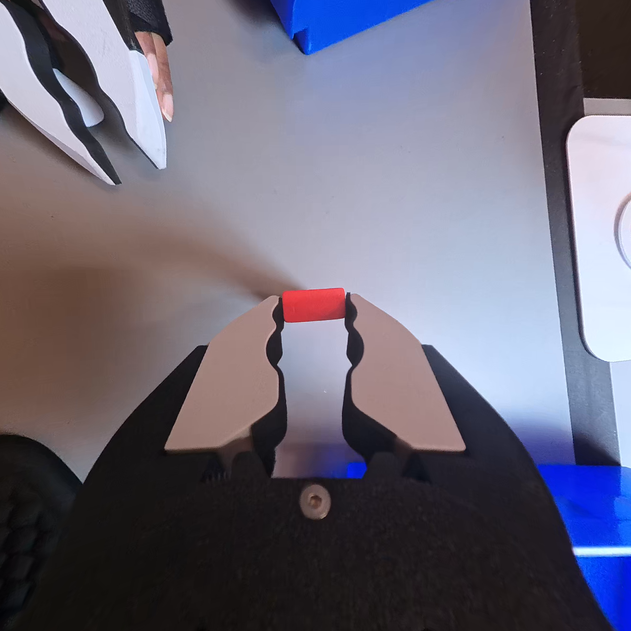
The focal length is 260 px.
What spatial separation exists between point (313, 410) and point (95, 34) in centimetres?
25.5

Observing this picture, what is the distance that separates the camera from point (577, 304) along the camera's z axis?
0.24m

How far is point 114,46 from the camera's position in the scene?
0.14 metres

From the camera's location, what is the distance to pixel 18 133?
189mm

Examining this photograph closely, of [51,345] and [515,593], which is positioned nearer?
[515,593]

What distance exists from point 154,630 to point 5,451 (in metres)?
0.23

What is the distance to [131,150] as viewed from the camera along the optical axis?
19.9cm

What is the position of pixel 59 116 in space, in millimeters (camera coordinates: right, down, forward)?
(-144, -112, 149)

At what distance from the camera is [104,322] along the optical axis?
0.19 metres

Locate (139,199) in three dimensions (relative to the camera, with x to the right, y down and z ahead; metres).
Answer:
(-0.132, -0.087, 0.199)

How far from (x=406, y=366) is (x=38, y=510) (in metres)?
0.25

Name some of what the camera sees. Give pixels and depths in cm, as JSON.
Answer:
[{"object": "white tray", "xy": [601, 239], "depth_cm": 24.4}]

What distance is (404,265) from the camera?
22.4 cm

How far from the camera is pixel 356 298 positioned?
0.12 metres

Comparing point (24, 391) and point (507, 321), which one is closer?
point (24, 391)

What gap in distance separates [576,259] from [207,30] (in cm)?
36.6

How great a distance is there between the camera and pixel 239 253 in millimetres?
207

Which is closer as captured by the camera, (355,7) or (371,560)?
(371,560)
